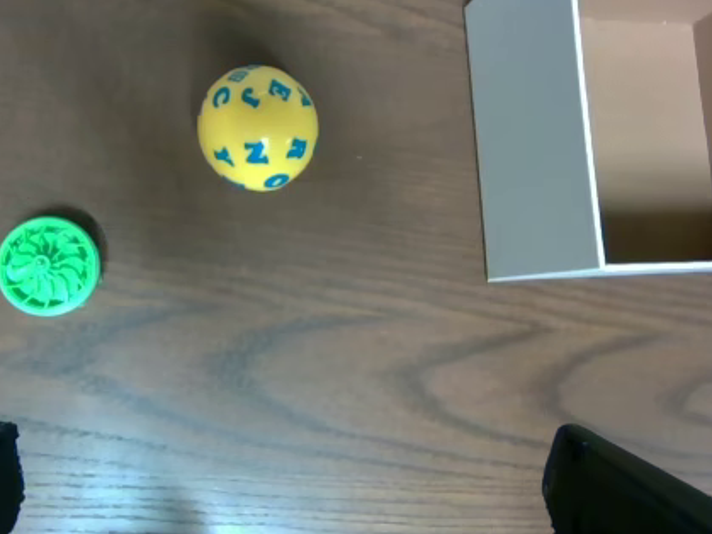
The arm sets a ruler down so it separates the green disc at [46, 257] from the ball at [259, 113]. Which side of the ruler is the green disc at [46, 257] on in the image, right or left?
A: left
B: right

A

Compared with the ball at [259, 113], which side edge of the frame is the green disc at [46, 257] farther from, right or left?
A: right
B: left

A

